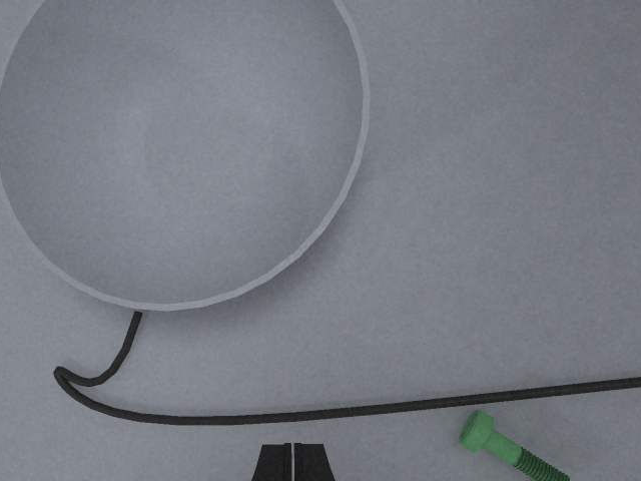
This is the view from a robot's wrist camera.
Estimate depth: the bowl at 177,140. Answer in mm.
Roughly 305 mm.
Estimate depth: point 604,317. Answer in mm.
Roughly 275 mm.
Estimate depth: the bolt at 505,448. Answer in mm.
Roughly 259 mm.
